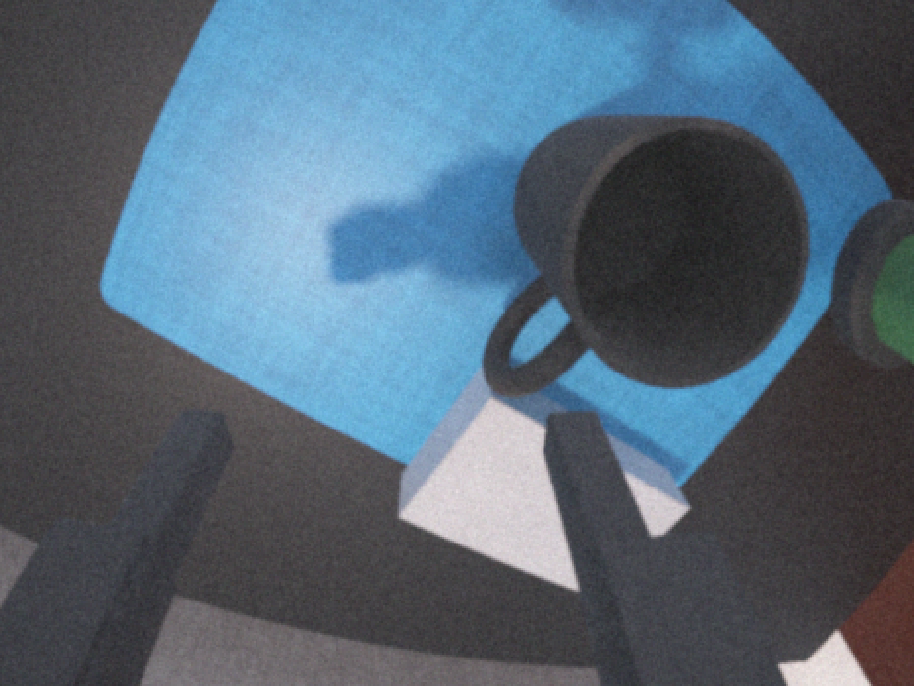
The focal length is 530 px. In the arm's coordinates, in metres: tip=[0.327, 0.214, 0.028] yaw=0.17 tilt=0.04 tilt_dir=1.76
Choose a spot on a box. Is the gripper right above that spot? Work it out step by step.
Box: at (508, 482)
Going straight down, the gripper lands at: (403, 302)
Gap right in the picture ≈ 0.044 m
Gap up in the picture ≈ -0.068 m
Picture right, in the arm's axes = (cos(yaw), sin(yaw)) = (cos(0.17), sin(0.17)) = (0.986, 0.169)
Picture up, in the arm's axes = (-sin(yaw), cos(yaw)) = (-0.169, 0.986)
Move = gap right × picture right + gap up × picture up = 0.044 × (0.986, 0.169) + (-0.068) × (-0.169, 0.986) = (0.055, -0.060) m
Target = tip + move = (0.327, 0.214) + (0.055, -0.060) = (0.382, 0.154) m
Distance to move = √(0.055² + (-0.060)²) = 0.081 m
Lined up (within 0.02 m)? 0.081 ≥ 0.02, so no
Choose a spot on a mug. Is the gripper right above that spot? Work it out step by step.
Mug: at (653, 250)
Going straight down, the gripper lands at: (403, 302)
Gap right in the picture ≈ 0.104 m
Gap up in the picture ≈ 0.027 m
Picture right, in the arm's axes = (cos(yaw), sin(yaw)) = (cos(0.17), sin(0.17)) = (0.986, 0.169)
Picture up, in the arm's axes = (-sin(yaw), cos(yaw)) = (-0.169, 0.986)
Move = gap right × picture right + gap up × picture up = 0.104 × (0.986, 0.169) + 0.027 × (-0.169, 0.986) = (0.098, 0.044) m
Target = tip + move = (0.327, 0.214) + (0.098, 0.044) = (0.425, 0.258) m
Distance to move = √(0.098² + 0.044²) = 0.107 m
Lined up (within 0.02 m)? 0.107 ≥ 0.02, so no
